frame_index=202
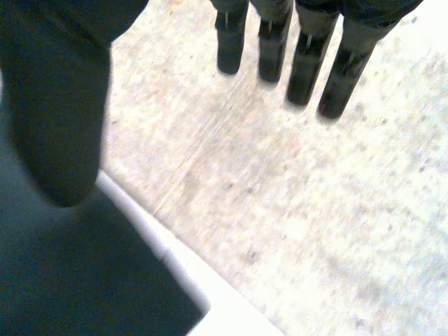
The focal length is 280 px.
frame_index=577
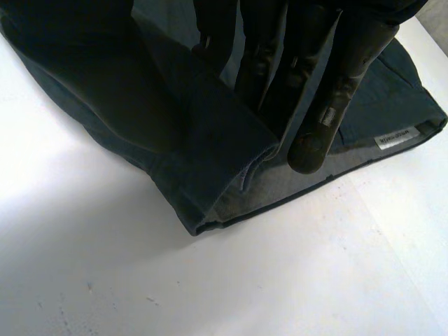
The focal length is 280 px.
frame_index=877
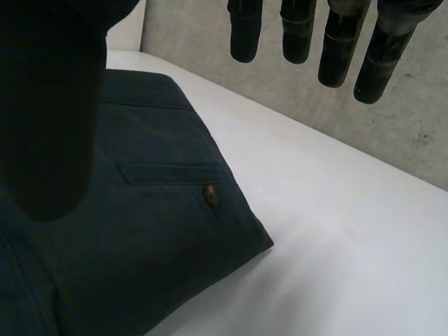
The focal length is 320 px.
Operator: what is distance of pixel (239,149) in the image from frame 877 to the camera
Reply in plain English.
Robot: About 49.8cm from the camera.
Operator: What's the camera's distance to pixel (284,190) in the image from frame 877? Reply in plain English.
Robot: It's 41.4cm away.
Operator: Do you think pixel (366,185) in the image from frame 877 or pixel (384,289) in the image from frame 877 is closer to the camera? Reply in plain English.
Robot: pixel (384,289) in the image from frame 877
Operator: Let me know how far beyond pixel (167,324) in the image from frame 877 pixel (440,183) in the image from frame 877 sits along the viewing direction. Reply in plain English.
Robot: That's about 38.9cm.
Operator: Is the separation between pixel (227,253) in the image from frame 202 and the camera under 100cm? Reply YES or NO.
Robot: YES.
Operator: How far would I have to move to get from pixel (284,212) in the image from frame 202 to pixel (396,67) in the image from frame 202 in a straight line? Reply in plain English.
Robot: The distance is about 31.4cm.
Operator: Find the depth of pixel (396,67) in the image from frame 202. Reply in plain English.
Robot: Estimated at 46.8cm.
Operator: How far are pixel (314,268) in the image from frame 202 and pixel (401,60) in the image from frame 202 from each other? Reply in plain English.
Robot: 38.8cm or so.
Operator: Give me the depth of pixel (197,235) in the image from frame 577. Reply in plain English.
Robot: Its depth is about 16.6cm.
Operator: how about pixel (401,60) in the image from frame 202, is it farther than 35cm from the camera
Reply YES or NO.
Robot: YES.
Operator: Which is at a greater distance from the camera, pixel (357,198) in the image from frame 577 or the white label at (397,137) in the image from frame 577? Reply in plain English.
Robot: The white label at (397,137) in the image from frame 577, by depth.
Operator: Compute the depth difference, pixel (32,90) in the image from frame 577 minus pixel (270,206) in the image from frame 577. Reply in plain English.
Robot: Just about -3.8cm.
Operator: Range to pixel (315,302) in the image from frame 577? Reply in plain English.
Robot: Around 18.3cm.
